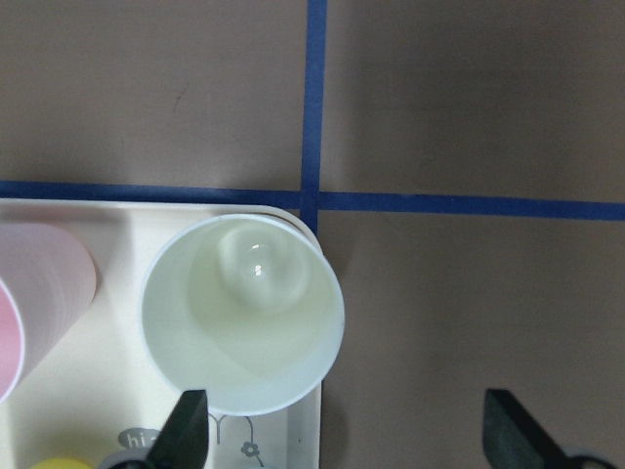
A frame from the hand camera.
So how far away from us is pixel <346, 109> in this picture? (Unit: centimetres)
Pixel <346, 109> appears at a camera distance of 23.8 centimetres.

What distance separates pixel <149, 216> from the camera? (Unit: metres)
Pixel <149, 216> has a depth from the camera of 0.244 metres.

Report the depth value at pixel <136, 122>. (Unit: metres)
Looking through the camera, pixel <136, 122> is about 0.237 metres away.

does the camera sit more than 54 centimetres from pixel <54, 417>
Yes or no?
No.

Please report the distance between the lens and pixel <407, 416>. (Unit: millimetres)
Looking through the camera, pixel <407, 416> is about 268 millimetres away.

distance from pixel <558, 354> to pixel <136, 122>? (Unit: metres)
The estimated distance from pixel <136, 122> to pixel <558, 354> is 0.269 metres.

